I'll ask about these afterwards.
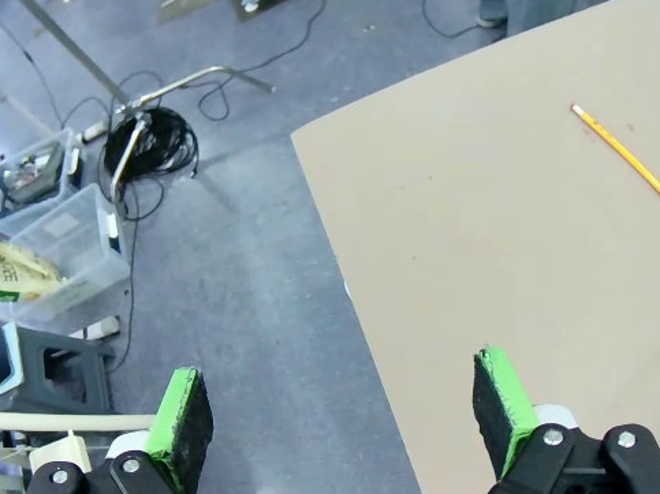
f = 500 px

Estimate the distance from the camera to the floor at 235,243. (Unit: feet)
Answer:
About 5.4 feet.
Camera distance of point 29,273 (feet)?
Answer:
Its depth is about 5.4 feet.
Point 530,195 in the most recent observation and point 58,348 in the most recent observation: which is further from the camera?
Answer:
Point 58,348 in the most recent observation is deeper.
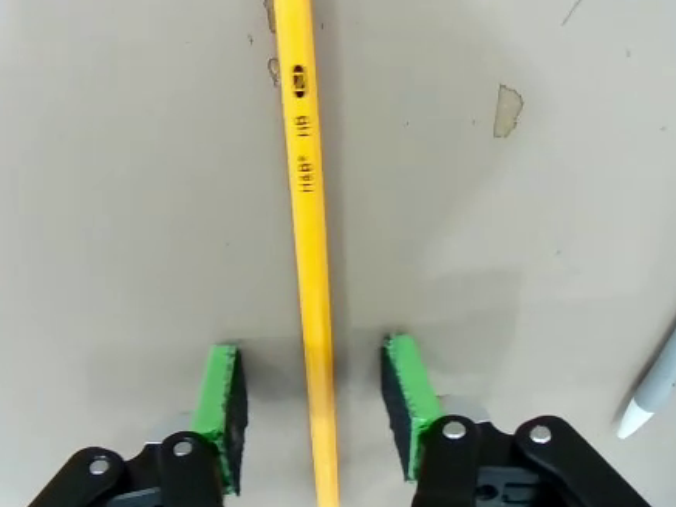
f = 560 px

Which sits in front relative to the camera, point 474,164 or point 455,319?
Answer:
Point 474,164, by the look of it.
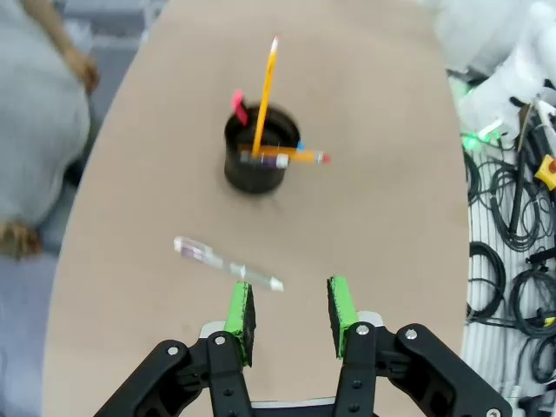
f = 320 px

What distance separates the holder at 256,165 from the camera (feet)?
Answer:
1.1 feet, roughly.
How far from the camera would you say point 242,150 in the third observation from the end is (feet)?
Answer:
Close to 5.9 feet.
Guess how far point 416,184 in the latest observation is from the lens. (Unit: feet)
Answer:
It's roughly 1.5 feet from the lens.
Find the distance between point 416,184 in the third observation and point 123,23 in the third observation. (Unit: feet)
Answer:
I'd say 6.5 feet.
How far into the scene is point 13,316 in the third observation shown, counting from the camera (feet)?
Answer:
3.3 feet or so.
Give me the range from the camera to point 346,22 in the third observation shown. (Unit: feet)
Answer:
The camera is 1.8 feet from point 346,22 in the third observation shown.
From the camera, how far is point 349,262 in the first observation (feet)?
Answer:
I'd say 1.7 feet.
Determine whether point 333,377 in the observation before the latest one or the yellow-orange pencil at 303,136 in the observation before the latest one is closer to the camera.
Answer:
The yellow-orange pencil at 303,136 in the observation before the latest one.
